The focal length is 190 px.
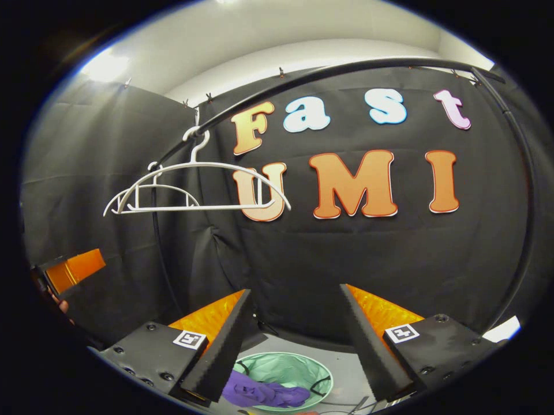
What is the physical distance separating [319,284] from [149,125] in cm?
139.1

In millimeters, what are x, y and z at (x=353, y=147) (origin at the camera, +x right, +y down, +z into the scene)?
(329, -302, 726)

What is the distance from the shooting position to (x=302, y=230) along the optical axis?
86.5cm

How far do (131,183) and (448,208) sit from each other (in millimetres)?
1524

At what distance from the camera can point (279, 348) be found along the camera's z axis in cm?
97.0

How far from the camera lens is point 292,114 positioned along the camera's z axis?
2.807ft

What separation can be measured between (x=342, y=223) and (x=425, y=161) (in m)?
0.494

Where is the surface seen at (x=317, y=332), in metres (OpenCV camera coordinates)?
(0.247, 0.935, 0.945)

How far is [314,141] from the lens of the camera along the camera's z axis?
80.9 cm

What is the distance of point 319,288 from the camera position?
868 millimetres

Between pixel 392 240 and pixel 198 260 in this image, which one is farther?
pixel 198 260

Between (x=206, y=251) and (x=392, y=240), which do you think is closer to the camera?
(x=392, y=240)

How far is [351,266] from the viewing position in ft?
2.524

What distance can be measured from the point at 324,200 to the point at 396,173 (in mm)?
350

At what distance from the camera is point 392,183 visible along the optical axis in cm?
66.2

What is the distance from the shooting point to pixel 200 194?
3.525 ft

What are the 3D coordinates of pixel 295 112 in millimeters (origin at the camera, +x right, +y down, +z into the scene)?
(86, -564, 850)

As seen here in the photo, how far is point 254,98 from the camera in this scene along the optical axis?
0.762 feet

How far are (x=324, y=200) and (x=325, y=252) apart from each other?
27.8 centimetres

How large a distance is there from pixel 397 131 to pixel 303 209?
0.602 meters
